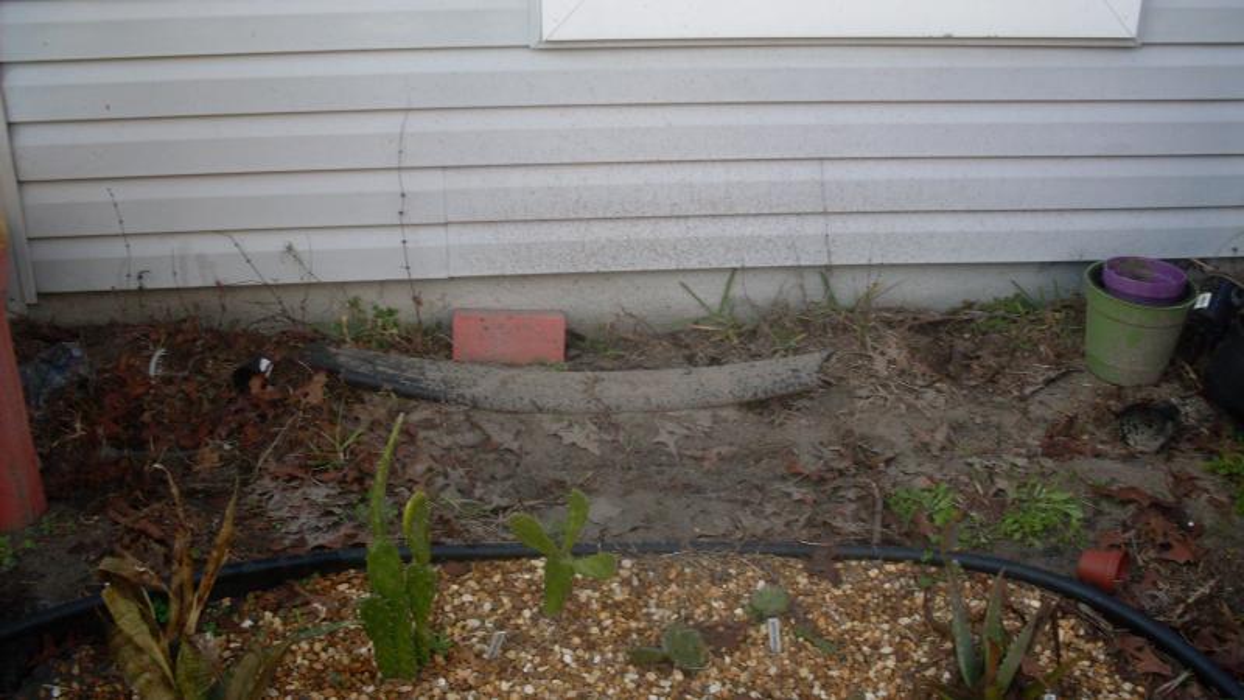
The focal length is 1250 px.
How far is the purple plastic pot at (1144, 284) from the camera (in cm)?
453.5
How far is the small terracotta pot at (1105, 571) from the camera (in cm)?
351.4
